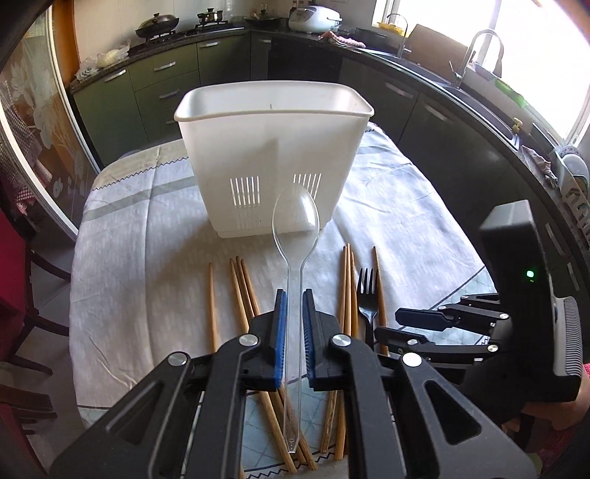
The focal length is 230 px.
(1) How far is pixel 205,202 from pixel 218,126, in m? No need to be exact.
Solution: approx. 0.08 m
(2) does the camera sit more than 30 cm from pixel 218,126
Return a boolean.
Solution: false
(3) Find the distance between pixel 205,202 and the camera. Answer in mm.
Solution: approx. 198 mm
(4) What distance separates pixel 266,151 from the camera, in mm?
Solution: approx. 158 mm
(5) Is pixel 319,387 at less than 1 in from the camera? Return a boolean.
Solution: false
